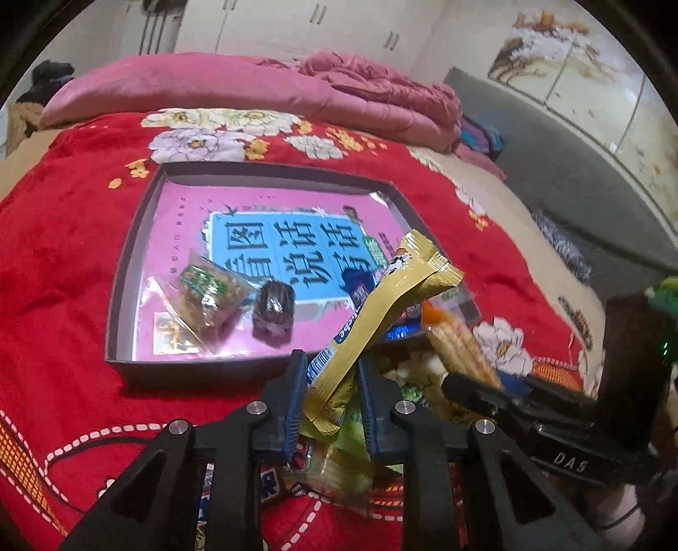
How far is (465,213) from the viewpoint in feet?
1.435

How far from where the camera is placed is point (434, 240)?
28.4 centimetres

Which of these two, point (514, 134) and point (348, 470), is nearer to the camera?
point (348, 470)

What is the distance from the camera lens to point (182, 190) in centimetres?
23.2

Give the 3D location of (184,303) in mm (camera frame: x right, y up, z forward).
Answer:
(-92, -7, 141)

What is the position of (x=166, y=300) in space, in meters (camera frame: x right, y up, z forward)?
(-0.102, -0.006, 0.136)

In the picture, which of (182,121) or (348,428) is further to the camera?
(182,121)

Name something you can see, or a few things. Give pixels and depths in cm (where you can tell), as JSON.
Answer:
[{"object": "small dark-wrapped candy", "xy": [273, 309], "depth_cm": 16.7}, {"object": "box", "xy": [127, 271], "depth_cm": 14.5}, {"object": "long gold wafer packet", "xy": [381, 309], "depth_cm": 11.3}, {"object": "clear-wrapped nut snack", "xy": [207, 296]}, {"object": "red floral blanket", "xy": [63, 237]}]

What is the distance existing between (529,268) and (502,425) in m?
0.516

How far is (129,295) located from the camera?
142mm

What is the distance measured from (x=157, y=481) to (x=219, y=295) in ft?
0.392

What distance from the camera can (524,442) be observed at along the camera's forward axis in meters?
0.085

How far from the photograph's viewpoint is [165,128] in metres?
0.276

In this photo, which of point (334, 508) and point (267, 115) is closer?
point (334, 508)

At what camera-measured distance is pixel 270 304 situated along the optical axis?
0.168m

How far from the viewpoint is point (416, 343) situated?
20.5 cm

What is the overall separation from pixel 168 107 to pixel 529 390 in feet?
2.279

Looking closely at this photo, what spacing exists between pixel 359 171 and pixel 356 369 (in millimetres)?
337
